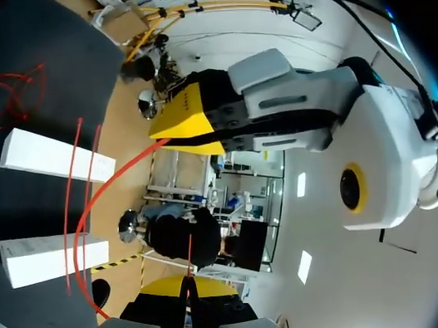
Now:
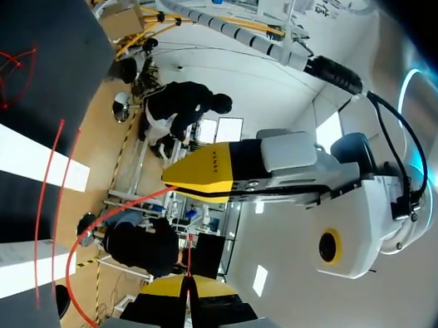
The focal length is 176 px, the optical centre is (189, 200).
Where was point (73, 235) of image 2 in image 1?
[114, 232]
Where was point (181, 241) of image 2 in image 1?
[224, 229]
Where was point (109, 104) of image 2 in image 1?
[134, 103]
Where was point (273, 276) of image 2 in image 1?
[317, 261]
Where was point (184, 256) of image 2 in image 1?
[227, 244]
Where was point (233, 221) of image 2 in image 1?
[276, 207]
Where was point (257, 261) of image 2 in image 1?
[301, 247]
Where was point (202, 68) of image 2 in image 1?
[219, 55]
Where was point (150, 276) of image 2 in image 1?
[194, 267]
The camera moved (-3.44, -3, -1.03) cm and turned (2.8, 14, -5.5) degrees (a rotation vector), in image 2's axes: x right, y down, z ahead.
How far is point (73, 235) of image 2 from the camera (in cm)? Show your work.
Match in image 1: (114, 232)
Lens distortion: too large to triangulate
Estimated depth ≈ 140.0 cm
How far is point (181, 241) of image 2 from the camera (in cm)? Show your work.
Match in image 1: (224, 229)
Lens distortion: small
With the camera's turn undone = (224, 229) rotated by (-2.8, -14, 5.5) degrees = (177, 239)
Disparity in x = 177 − 181 = -4 px, too small to triangulate
Estimated depth ≈ 206.8 cm
